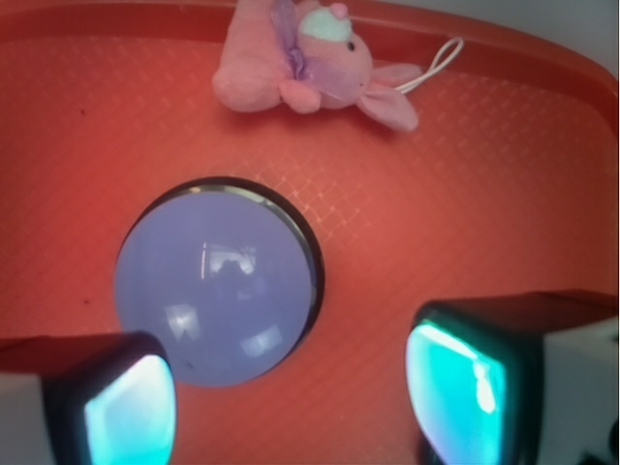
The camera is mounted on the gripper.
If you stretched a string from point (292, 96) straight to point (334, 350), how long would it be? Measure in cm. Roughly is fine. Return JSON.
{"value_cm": 11}
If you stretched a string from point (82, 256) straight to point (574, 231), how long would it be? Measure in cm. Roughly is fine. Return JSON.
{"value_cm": 25}
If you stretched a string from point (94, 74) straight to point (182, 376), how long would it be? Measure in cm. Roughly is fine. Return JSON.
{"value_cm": 14}
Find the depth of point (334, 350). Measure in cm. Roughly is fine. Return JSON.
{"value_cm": 15}
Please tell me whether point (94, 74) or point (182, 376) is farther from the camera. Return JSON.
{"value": "point (94, 74)"}
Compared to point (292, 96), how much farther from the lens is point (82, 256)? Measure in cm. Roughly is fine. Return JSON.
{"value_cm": 2}
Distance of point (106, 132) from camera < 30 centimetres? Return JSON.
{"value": true}
